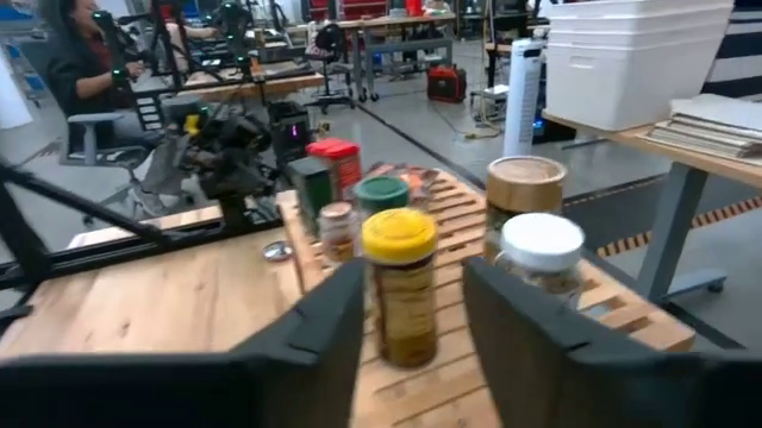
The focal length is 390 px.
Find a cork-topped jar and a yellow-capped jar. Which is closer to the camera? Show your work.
Cork-topped jar: at (525, 177), depth ~ 29.3 cm
Yellow-capped jar: at (398, 230), depth ~ 24.0 cm
Compare the depths: 24.0 < 29.3
Closer: yellow-capped jar
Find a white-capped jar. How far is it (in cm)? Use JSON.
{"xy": [543, 238], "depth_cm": 22.3}
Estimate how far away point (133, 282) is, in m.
0.70
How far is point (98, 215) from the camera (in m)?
0.73
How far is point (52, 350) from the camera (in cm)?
56.8
